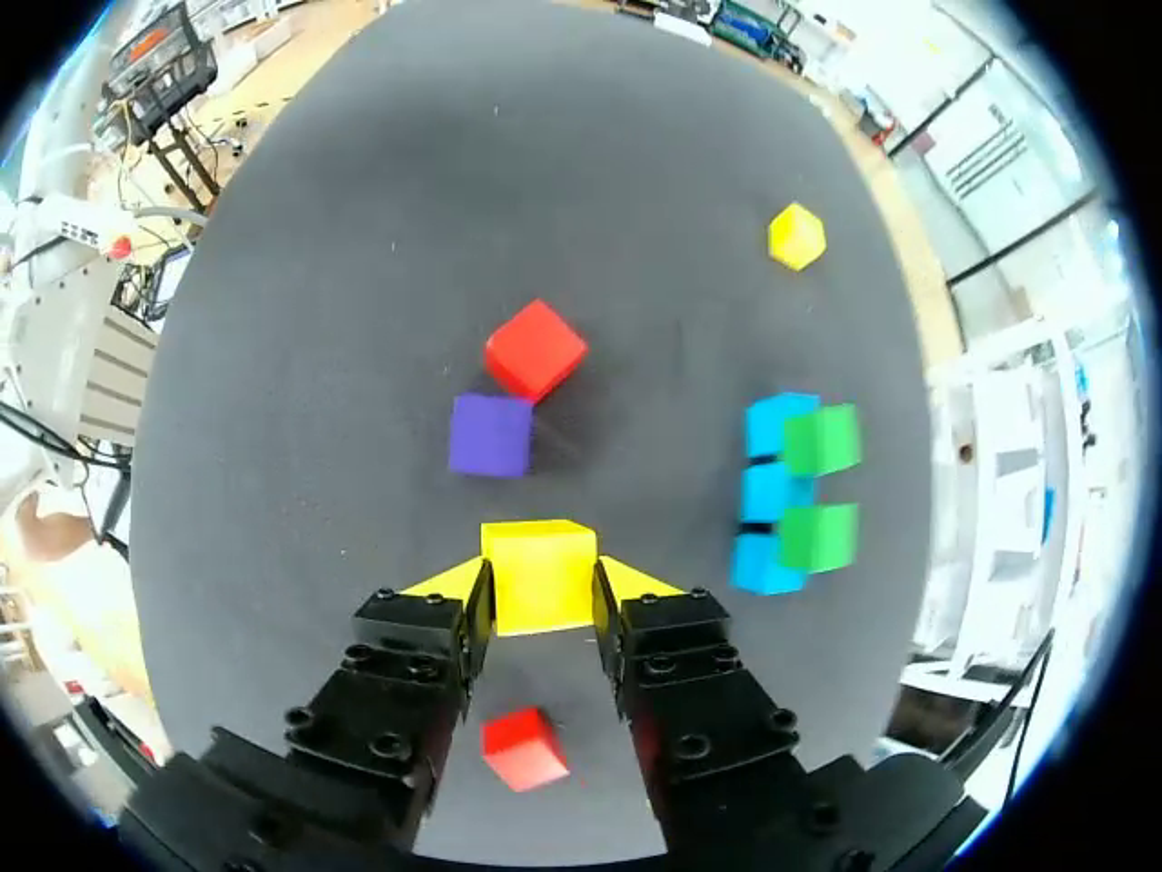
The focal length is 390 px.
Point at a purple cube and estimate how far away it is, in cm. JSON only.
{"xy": [491, 426], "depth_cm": 14.4}
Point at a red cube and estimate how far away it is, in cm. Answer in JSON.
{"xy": [534, 349], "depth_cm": 15.2}
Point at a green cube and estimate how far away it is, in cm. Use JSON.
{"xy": [817, 535], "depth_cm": 13.7}
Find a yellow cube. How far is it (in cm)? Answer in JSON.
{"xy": [796, 240], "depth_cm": 21.2}
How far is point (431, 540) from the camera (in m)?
0.16
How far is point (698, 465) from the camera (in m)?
0.19
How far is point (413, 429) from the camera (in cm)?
16.8
